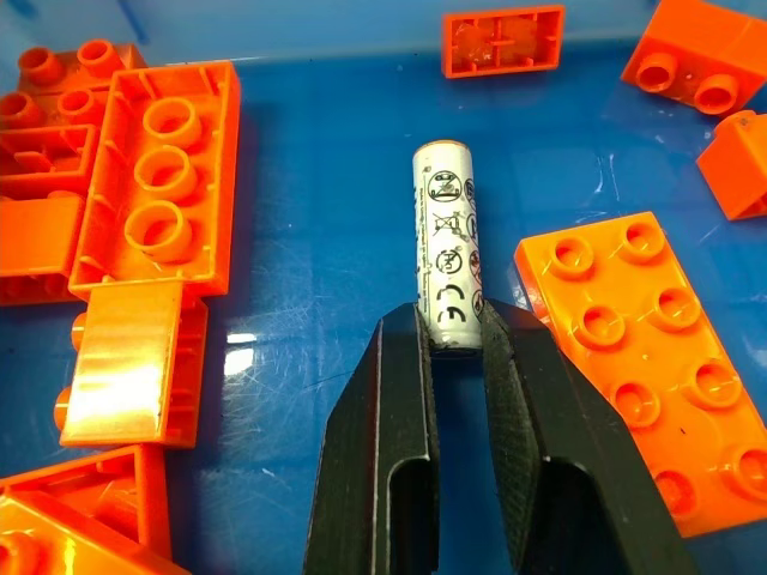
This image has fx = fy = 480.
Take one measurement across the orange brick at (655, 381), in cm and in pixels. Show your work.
Actual span ≈ 6.3 cm
Endpoints: (575, 228), (732, 525)
Apparent span = sqrt((732 - 575)^2 + (525 - 228)^2) = 336 px
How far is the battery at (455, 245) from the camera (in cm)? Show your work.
Actual span ≈ 1.3 cm
Endpoints: (417, 248), (477, 244)
Apparent span = sqrt((477 - 417)^2 + (248 - 244)^2) = 60 px
Depth = focal length * actual span / apparent span = 480 * 1.3 / 60 = 10.4 cm
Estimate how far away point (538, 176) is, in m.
0.13
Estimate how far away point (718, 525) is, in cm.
8.2
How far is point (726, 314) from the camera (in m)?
0.11
